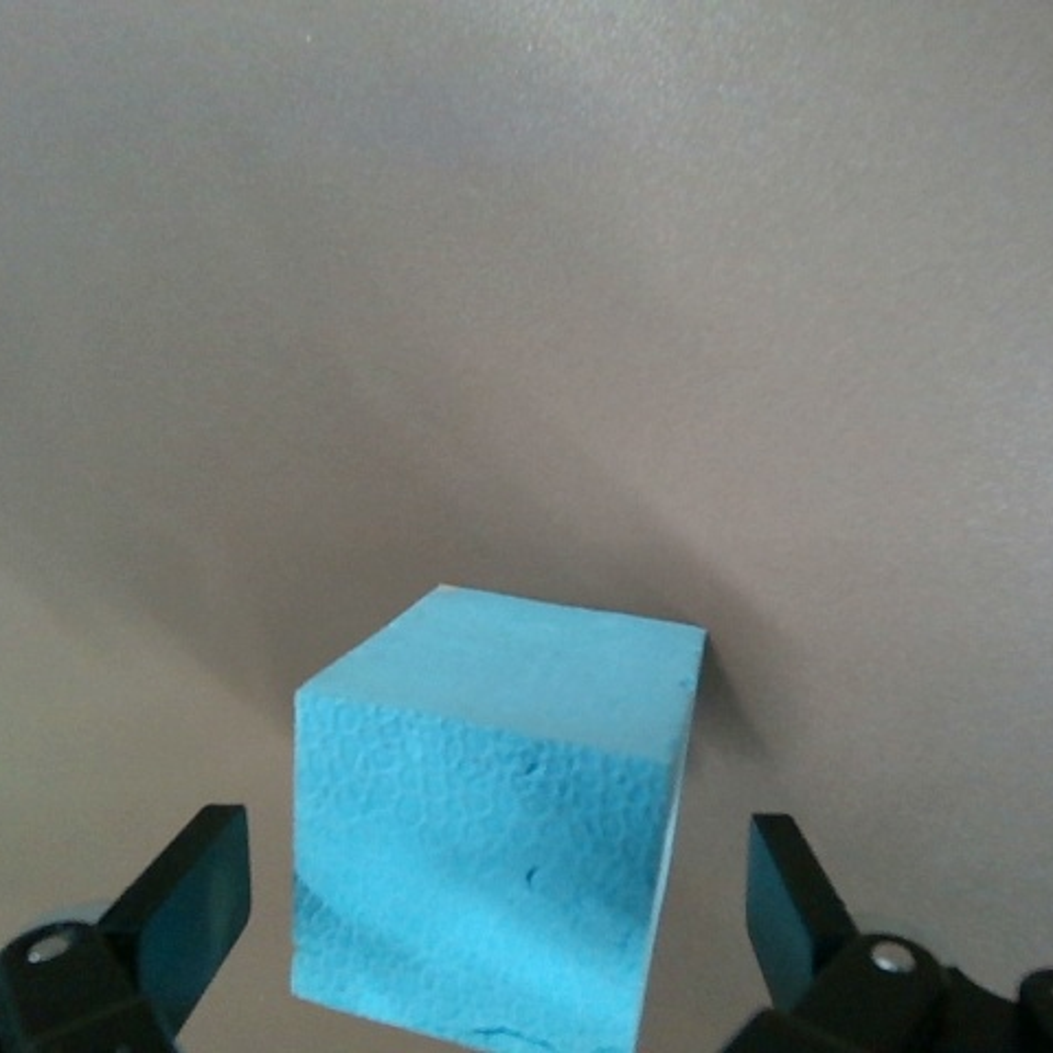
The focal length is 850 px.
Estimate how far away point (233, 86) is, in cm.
17.3
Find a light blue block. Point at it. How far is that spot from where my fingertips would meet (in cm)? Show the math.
Where the fingertips would meet: at (499, 857), depth ~ 16.4 cm
Light blue block: at (490, 751), depth ~ 12.3 cm
Ahead = object depth - fingertip depth = 12.3 - 16.4 = -4.1 cm
Right of the fingertips ~ 0.1 cm
Down from the fingertips ~ -3.1 cm
Straight-line distance = sqrt(ahead**2 + right**2 + down**2) = sqrt((-4.1)**2 + 0.1**2 + (-3.1)**2) = 5.1 cm
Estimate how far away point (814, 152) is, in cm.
15.1
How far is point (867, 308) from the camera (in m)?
0.155
